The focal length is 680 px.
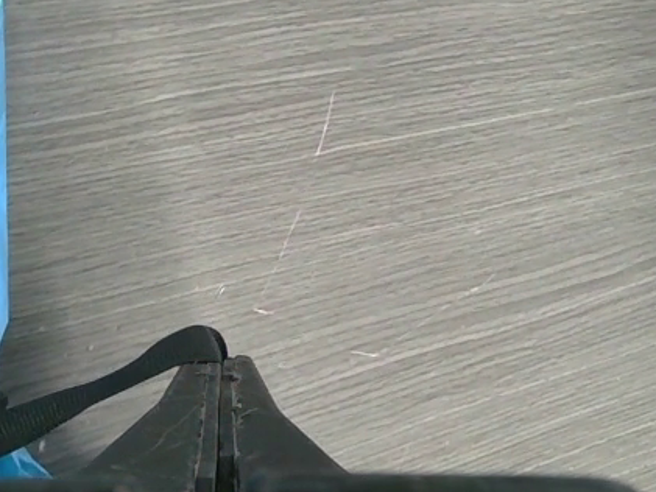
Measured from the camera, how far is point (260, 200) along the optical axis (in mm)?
269

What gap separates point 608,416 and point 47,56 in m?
0.292

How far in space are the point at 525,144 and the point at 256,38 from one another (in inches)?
5.30

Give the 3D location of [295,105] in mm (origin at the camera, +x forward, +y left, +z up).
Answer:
(280, 14, 57)

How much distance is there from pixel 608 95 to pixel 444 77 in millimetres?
92

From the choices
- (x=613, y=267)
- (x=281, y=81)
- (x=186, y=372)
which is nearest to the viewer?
(x=186, y=372)

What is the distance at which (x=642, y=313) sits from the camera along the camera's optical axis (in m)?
0.346

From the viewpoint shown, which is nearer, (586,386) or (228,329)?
(228,329)

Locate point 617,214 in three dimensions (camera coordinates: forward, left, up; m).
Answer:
(0.346, -0.137, 0.014)

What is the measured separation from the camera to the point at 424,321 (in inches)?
11.59

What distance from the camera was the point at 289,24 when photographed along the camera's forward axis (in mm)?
283

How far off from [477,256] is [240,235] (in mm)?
110

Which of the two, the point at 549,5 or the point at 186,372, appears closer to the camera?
the point at 186,372

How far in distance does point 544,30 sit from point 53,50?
0.225 metres

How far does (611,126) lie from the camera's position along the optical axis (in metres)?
0.350

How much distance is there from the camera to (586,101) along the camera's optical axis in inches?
13.61

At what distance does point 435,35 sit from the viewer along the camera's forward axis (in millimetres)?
313

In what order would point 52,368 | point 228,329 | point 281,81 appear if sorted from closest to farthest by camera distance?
point 52,368
point 228,329
point 281,81

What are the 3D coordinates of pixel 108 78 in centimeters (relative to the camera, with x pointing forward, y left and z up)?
(24.9, 8.3, 6.3)

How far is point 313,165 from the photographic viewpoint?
281mm

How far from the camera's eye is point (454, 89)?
0.314 meters

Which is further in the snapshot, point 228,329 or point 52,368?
point 228,329

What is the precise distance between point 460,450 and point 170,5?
0.719 feet
